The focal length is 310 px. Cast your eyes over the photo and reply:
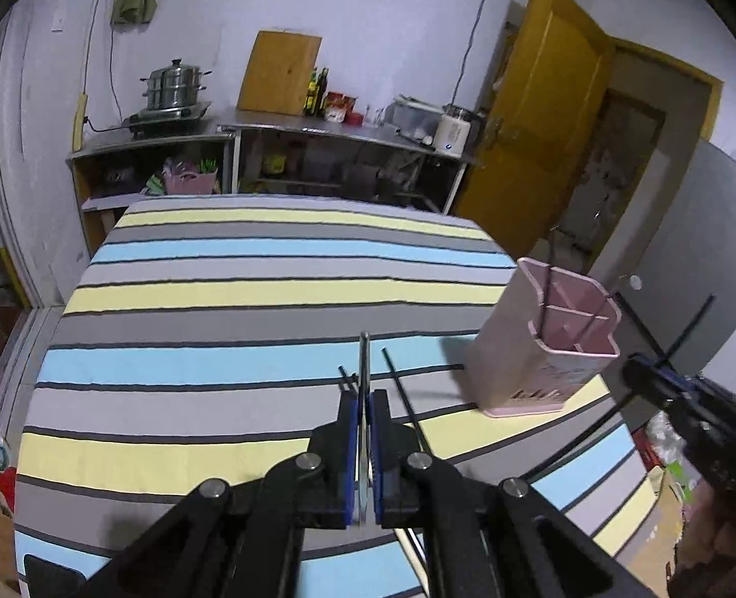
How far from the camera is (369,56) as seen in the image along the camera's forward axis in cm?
120.8

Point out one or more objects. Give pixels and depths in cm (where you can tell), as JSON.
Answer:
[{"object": "striped tablecloth", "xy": [204, 325], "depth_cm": 29.6}, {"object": "thin metal utensil", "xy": [364, 366]}]

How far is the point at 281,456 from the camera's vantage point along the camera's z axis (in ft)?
0.72

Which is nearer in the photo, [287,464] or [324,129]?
[287,464]

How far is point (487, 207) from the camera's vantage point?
1.62 m

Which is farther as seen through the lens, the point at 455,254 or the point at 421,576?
the point at 455,254

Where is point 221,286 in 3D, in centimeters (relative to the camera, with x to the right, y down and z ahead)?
(-17.5, -1.7, 34.7)

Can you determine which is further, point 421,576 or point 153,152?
point 153,152

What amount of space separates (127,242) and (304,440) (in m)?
0.39

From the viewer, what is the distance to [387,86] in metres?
1.34

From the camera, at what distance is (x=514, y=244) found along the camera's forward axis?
190.0 cm

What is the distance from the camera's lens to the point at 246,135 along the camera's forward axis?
1171mm

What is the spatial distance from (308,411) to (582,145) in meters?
2.16

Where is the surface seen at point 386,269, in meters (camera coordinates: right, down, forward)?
(0.027, -0.043, 0.453)

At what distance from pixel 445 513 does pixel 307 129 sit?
121.8 centimetres

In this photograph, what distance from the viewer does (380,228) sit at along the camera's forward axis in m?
0.55

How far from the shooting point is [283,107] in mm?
1227

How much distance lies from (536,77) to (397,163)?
0.91 m
